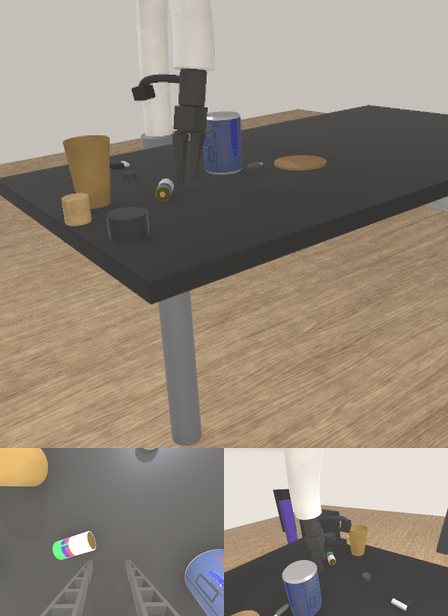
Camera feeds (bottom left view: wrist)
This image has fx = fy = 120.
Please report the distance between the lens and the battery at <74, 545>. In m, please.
0.143

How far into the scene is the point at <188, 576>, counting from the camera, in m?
0.149

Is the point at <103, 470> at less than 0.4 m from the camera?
yes

